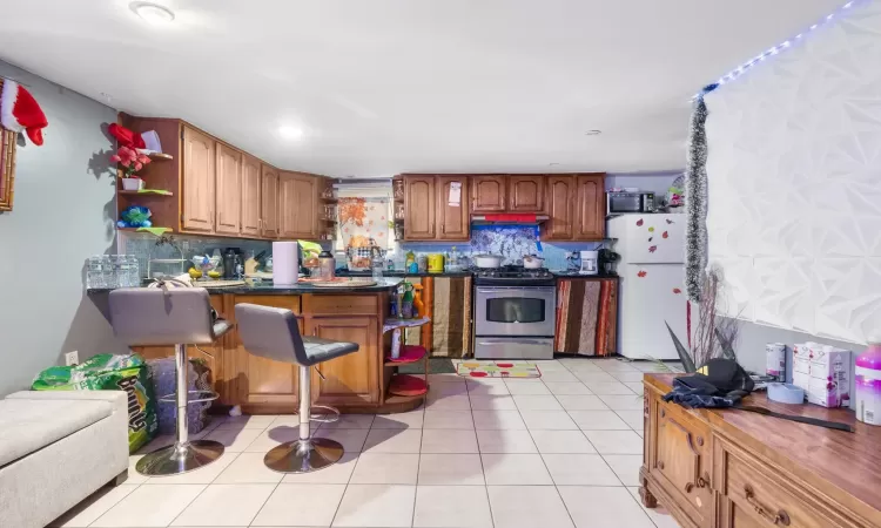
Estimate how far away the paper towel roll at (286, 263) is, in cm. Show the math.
Edges: (285, 241), (285, 285)
Physical size ≈ 30.8 cm
Apparent size = 285 - 241 = 44 px
Focal length ≈ 410 px
Depth = focal length * physical size / apparent size = 410 * 30.8 / 44 = 287.0 cm
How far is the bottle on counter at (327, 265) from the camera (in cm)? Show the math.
Edges: (325, 250), (327, 280)
Physical size ≈ 22.4 cm
Apparent size = sqrt((327 - 325)^2 + (280 - 250)^2) = 30 px
Depth = focal length * physical size / apparent size = 410 * 22.4 / 30 = 306.1 cm
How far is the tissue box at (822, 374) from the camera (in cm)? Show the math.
Edges: (822, 344), (822, 406)
Physical size ≈ 22.4 cm
Apparent size = 406 - 344 = 62 px
Depth = focal length * physical size / apparent size = 410 * 22.4 / 62 = 148.1 cm
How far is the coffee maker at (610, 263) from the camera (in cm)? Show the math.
Edges: (609, 248), (609, 274)
Physical size ≈ 30.3 cm
Apparent size = 274 - 248 = 26 px
Depth = focal length * physical size / apparent size = 410 * 30.3 / 26 = 477.8 cm
